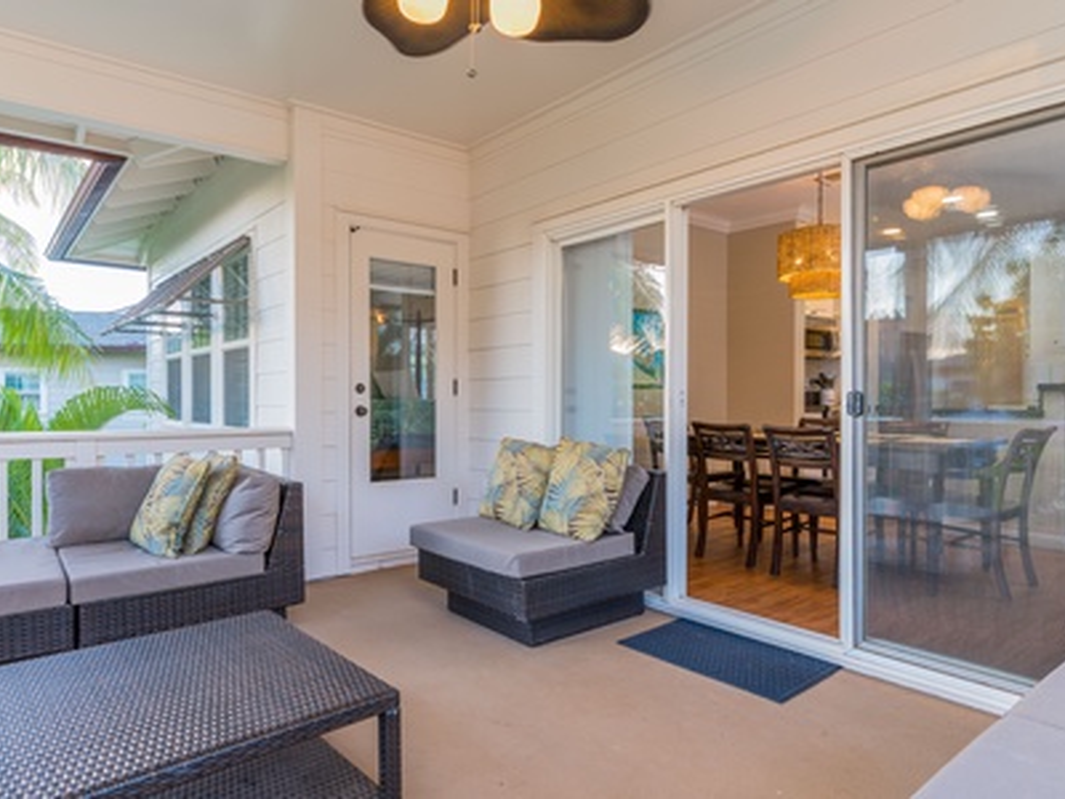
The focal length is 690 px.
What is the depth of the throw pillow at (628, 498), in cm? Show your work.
Edge pixels: (641, 466), (618, 533)
Physical size ~ 36.0 cm
Size in the image = sqrt((641 - 618)**2 + (533 - 466)**2) = 71 px
Distance from the camera = focal length * physical size / size in the image = 690 * 36.0 / 71 = 349.9 cm
